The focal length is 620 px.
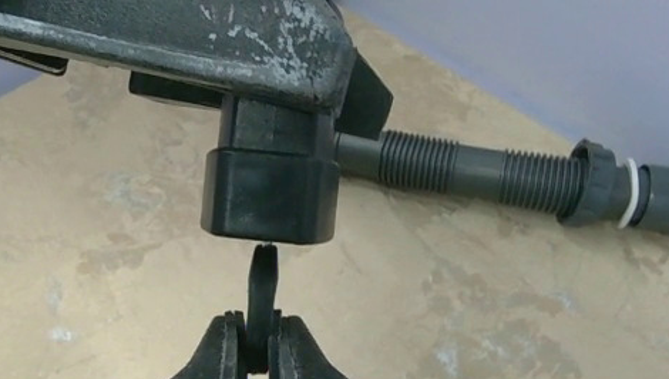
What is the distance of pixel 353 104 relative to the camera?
16.3cm

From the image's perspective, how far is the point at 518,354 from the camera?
1.503ft

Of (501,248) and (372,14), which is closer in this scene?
(501,248)

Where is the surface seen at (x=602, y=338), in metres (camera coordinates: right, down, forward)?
(0.191, 0.107, 0.465)

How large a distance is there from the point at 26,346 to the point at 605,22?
52.6 centimetres

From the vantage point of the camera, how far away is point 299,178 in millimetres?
113

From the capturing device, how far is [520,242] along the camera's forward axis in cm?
52.0

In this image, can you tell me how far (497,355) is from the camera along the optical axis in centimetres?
45.7

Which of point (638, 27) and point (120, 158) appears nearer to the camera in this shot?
point (638, 27)

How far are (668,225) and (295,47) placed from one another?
0.470m

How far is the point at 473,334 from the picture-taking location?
0.469 metres

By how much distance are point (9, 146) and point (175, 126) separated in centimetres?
17.8

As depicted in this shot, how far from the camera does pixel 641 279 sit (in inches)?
19.50

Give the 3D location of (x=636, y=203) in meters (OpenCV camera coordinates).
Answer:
(0.225, 0.010, 0.488)

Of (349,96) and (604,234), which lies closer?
(349,96)

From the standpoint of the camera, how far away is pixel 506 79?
2.032 feet

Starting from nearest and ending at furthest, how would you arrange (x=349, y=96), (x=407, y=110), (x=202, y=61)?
(x=202, y=61), (x=349, y=96), (x=407, y=110)

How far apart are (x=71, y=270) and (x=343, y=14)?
0.431 metres

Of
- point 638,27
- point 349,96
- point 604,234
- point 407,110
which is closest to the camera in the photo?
point 349,96

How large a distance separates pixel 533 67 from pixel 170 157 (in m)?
0.351

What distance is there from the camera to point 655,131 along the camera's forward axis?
0.525m

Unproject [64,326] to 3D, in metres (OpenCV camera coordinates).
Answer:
(-0.218, 0.111, 0.477)

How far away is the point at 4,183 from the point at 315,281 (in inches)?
12.98
